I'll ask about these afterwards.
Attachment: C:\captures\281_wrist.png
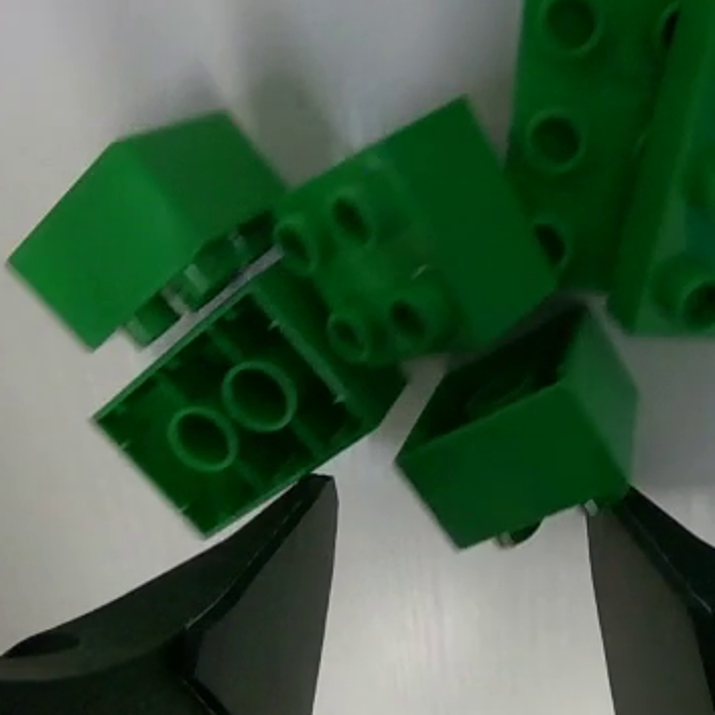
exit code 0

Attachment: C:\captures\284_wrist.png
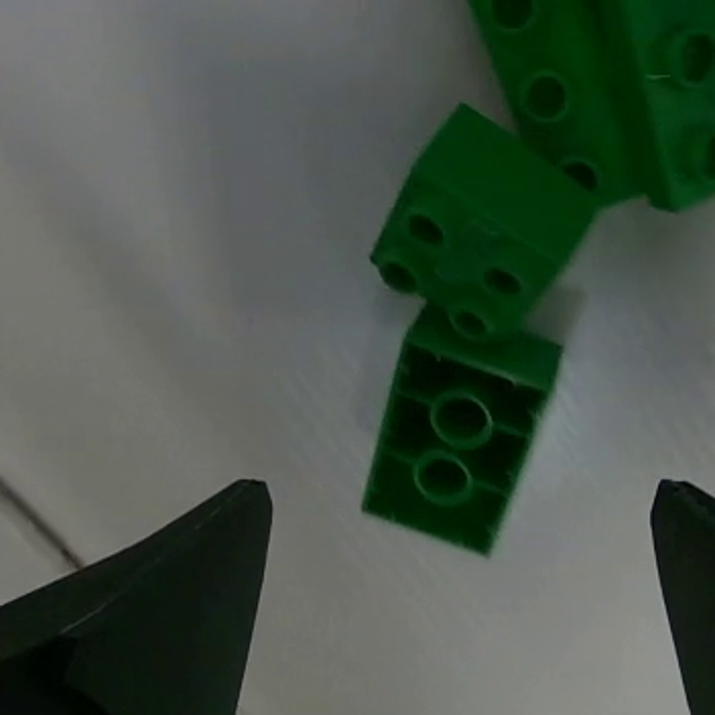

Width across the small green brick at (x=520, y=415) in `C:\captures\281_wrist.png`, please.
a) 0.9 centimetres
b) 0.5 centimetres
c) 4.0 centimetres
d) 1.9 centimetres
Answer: c
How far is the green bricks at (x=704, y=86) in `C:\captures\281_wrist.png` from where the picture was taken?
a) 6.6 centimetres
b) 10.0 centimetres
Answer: b
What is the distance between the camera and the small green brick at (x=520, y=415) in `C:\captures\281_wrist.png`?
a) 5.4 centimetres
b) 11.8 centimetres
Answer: b
